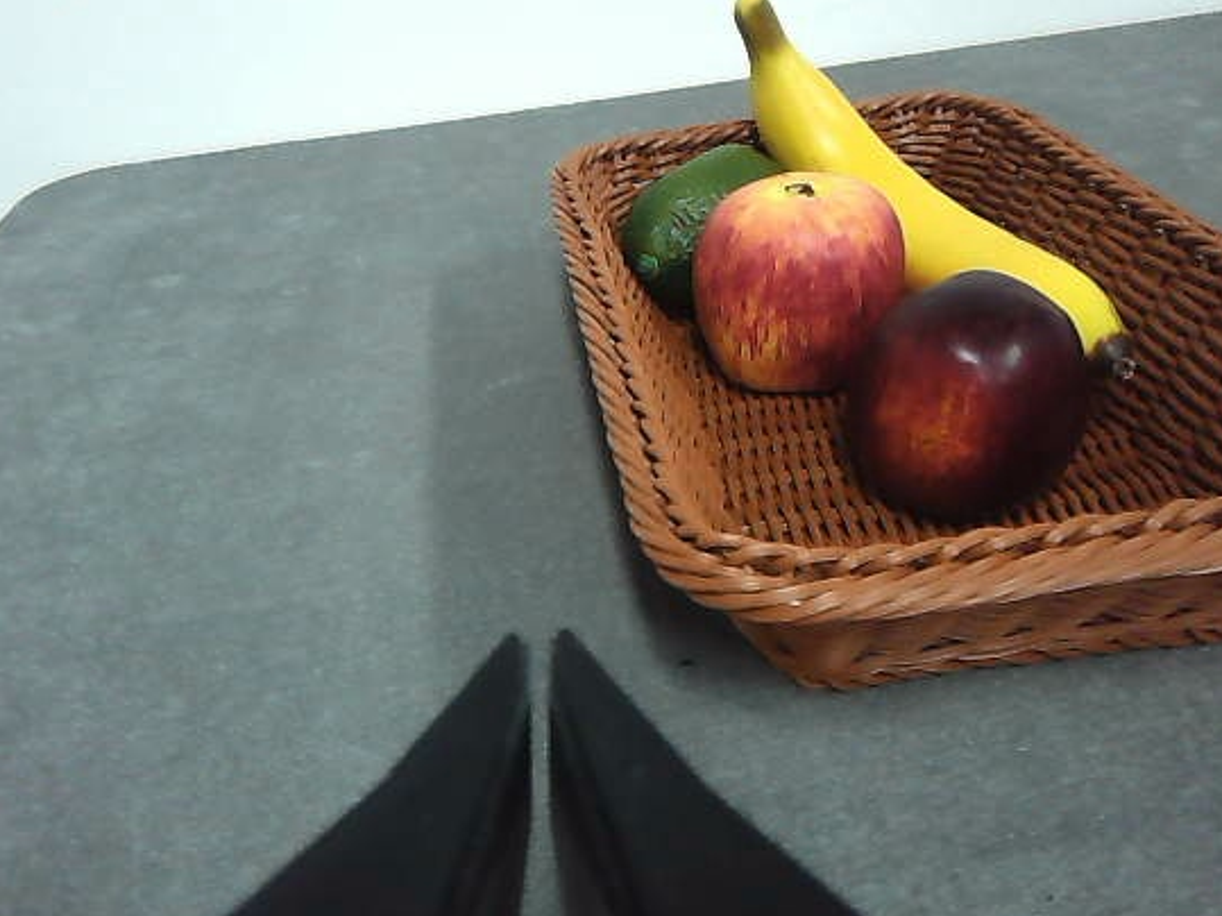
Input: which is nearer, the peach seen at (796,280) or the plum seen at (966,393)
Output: The plum is nearer.
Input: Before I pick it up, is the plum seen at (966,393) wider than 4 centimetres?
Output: Yes
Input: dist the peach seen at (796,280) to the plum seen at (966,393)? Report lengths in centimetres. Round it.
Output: The distance is about 7 centimetres.
